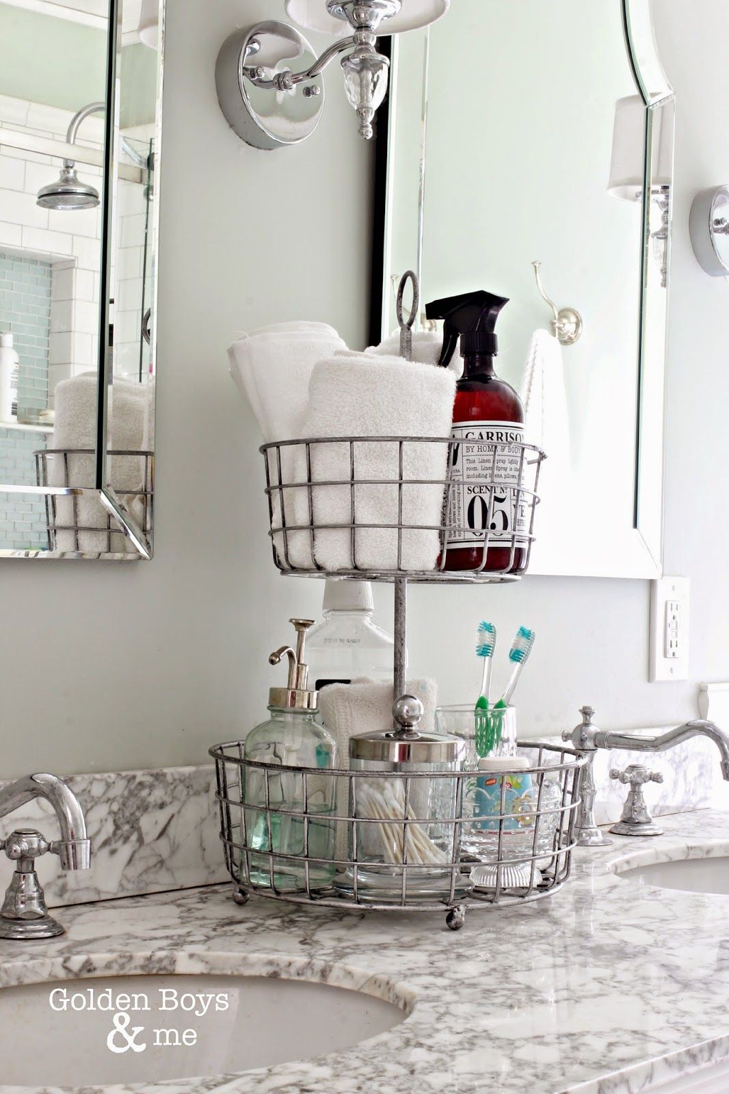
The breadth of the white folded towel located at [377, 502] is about 0.4 ft.
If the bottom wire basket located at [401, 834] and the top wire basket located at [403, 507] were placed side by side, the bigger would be the bottom wire basket.
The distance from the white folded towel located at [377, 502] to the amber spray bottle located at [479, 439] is 0.4 ft.
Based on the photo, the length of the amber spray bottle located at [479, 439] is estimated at 0.7 ft.
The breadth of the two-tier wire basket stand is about 1.0 ft.
